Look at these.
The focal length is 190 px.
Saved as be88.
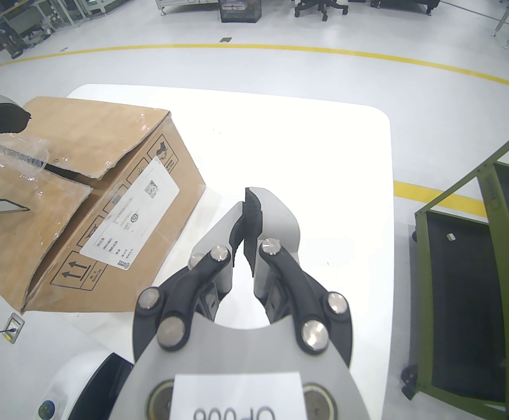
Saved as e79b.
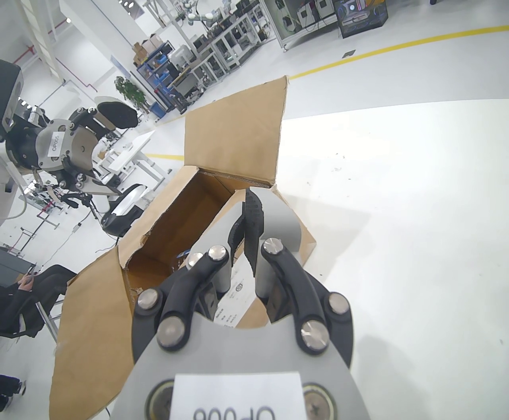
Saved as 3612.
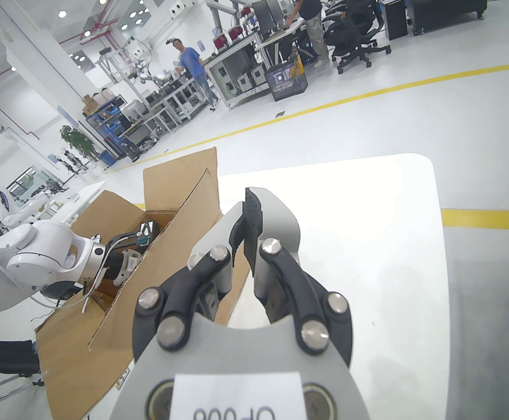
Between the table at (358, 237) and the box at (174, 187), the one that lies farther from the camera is the box.
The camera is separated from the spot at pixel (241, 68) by 322.5 cm.
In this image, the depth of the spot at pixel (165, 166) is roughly 47.2 cm.
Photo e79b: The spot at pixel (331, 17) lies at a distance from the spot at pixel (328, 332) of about 357.8 cm.
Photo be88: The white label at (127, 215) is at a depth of 20.9 cm.
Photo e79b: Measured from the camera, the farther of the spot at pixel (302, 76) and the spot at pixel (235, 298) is the spot at pixel (302, 76).
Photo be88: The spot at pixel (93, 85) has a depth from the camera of 63.2 cm.
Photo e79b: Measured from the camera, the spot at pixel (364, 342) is 21.5 cm away.
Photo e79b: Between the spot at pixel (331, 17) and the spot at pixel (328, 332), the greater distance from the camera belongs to the spot at pixel (331, 17).
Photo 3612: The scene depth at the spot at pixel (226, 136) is 279.4 cm.
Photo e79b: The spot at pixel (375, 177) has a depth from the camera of 32.7 cm.
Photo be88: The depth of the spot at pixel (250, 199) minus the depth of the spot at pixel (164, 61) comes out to -176.5 cm.
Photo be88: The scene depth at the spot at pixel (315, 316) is 6.1 cm.
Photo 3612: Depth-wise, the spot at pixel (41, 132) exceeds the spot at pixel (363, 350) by 402.0 cm.
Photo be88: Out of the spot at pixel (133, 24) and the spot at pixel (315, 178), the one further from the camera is the spot at pixel (133, 24).
